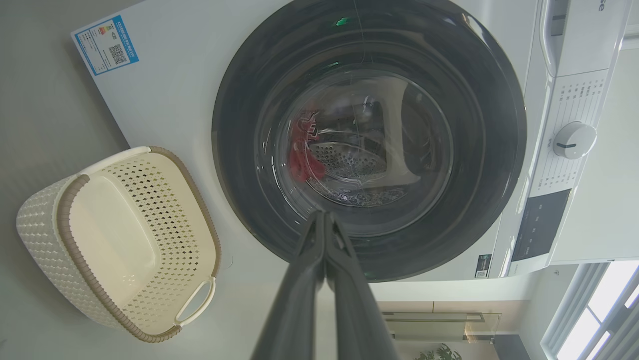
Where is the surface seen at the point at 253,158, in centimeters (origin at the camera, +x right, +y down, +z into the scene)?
(-8.7, -2.5, 33.5)

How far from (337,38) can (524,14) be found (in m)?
0.190

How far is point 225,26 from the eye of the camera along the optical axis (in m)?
0.260

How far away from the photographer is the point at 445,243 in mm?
361

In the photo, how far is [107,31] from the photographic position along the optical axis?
27.0 centimetres

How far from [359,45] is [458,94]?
0.420ft

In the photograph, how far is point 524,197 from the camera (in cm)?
33.2

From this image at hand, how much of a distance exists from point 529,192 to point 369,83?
269 millimetres

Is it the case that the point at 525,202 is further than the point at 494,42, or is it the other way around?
the point at 525,202

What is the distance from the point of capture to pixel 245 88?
28.8 centimetres

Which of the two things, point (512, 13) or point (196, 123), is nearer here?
point (512, 13)

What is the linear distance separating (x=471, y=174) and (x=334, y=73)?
221 millimetres

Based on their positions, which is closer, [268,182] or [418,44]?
[418,44]

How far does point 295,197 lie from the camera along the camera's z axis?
380 millimetres

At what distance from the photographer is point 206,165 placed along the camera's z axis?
1.166ft

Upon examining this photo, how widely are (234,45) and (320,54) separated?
97 mm

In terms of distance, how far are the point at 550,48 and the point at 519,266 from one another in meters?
0.341

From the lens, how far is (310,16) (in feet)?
0.801

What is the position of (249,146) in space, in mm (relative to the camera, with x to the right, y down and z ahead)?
(-91, -40, 326)

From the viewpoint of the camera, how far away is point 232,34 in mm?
264

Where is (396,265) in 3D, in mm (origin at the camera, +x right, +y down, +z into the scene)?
(124, 139, 383)
